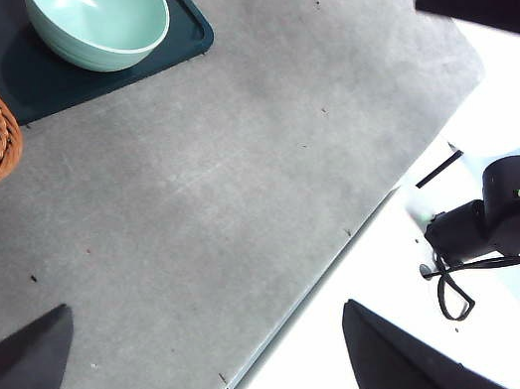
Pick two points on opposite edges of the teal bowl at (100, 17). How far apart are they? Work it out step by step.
Actual size ≈ 11.5 cm
Edges: (30, 19), (169, 19)
Size in pixels = 169 - 30 = 139 px
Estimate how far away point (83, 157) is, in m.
0.367
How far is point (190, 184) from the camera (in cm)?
40.8
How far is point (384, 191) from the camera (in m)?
0.543
